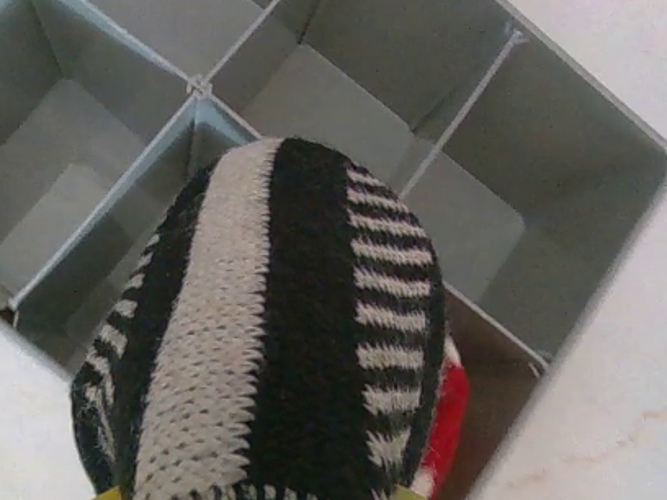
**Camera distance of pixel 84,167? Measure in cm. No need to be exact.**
23 centimeters

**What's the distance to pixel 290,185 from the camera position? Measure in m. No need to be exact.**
0.08 meters

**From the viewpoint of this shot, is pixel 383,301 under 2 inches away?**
no

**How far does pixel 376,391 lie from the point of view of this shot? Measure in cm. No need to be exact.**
7 centimeters

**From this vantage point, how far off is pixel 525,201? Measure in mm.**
263 millimeters

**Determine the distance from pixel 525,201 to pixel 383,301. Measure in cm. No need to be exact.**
20 centimeters

